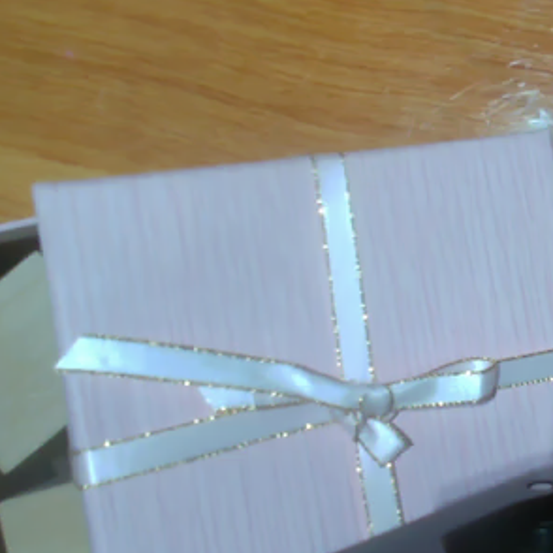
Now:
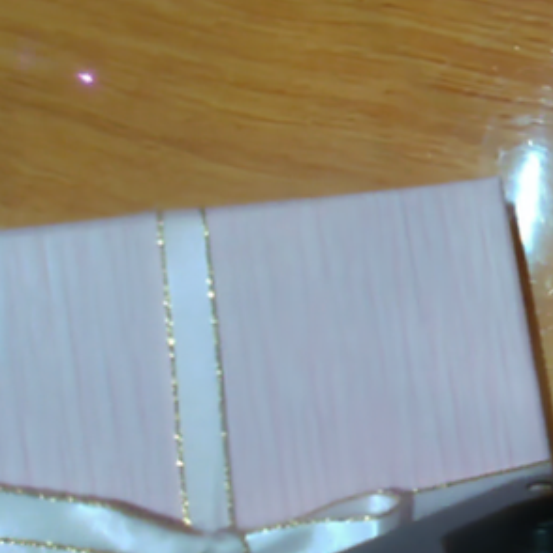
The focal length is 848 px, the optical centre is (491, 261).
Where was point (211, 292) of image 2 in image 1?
[351, 214]
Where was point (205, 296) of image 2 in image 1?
[347, 217]
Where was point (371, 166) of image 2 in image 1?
[438, 125]
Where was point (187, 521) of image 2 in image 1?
[343, 379]
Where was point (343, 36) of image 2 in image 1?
[412, 21]
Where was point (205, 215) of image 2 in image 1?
[344, 158]
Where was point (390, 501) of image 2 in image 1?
[485, 364]
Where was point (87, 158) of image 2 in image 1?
[204, 123]
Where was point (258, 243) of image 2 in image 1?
[381, 178]
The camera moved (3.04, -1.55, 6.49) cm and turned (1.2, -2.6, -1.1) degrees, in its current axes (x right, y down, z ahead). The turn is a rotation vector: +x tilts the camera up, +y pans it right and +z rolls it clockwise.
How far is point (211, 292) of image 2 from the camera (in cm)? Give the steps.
In image 1: (351, 214)
Lens distortion: small
Corrected for the turn = (351, 214) rotated by (-1.2, 2.6, 1.1) degrees = (391, 230)
Parallax in x = 391 - 211 = 180 px
Pixels from centre = 391 - 491 = -100 px
Depth = (focal length × move right - pixels from centre × move ahead) / parallax = (848 × 3.04 - (-100) × 6.49) / 180 = (2577.92 - (-649)) / 180 = 3226.92 / 180 = 17.9 cm
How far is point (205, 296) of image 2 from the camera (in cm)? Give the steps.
In image 1: (347, 217)
Lens distortion: small
Corrected for the turn = (347, 217) rotated by (-1.2, 2.6, 1.1) degrees = (387, 233)
Parallax in x = 387 - 205 = 182 px
Pixels from centre = 387 - 491 = -104 px
Depth = (focal length × move right - pixels from centre × move ahead) / parallax = (848 × 3.04 - (-104) × 6.49) / 182 = (2577.92 - (-674.96)) / 182 = 3252.88 / 182 = 17.9 cm
